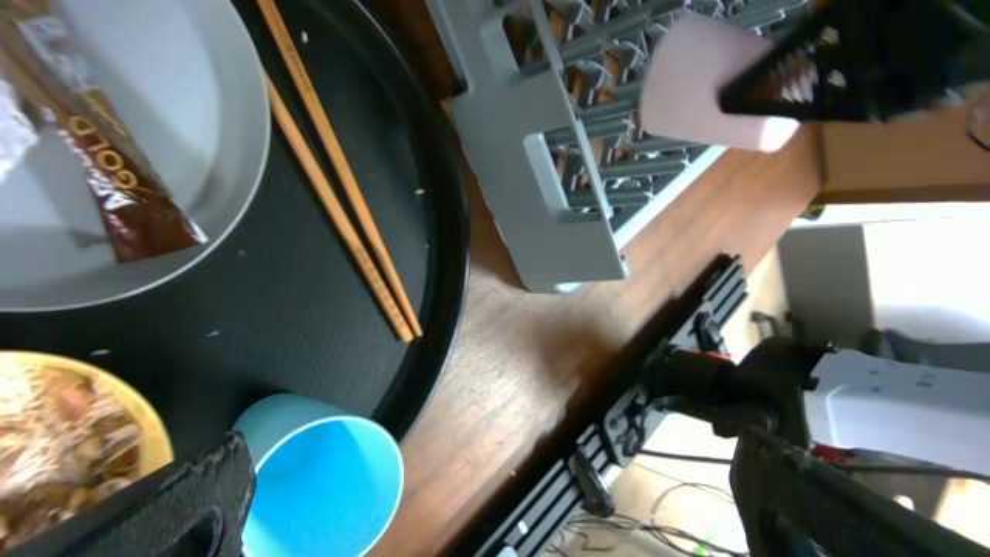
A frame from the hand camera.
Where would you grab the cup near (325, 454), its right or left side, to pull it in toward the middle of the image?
Right
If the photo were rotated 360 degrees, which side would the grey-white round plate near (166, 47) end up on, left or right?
Left
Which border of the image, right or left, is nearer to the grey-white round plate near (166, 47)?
Left
